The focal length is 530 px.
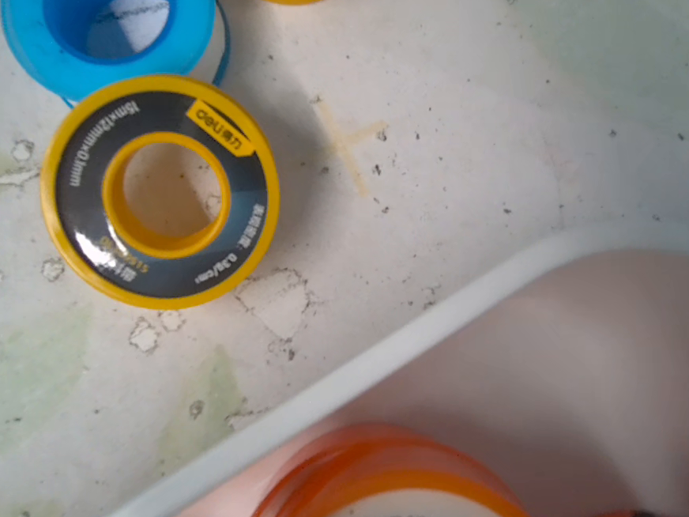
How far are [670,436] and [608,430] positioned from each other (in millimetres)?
20

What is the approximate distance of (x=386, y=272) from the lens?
165 millimetres

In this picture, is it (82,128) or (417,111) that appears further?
(417,111)

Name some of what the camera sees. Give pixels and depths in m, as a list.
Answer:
- black-and-yellow tape roll (160,192): 0.165 m

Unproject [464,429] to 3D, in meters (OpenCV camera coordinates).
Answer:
(0.036, 0.047, 0.158)

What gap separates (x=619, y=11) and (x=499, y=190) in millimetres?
76

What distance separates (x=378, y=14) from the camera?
0.573 feet

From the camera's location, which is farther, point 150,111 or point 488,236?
point 488,236

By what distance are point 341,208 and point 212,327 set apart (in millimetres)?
51

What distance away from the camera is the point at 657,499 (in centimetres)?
15.6

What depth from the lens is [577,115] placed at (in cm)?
17.2

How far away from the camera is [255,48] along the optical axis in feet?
0.566

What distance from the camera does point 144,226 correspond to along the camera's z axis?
0.150 meters

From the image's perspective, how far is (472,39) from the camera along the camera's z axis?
174 millimetres

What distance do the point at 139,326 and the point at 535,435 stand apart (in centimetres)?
12.0

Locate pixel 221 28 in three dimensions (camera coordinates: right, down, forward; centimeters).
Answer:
(-3.7, -6.6, 16.4)

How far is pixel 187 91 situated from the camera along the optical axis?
13.4cm

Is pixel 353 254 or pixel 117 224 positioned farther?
pixel 353 254
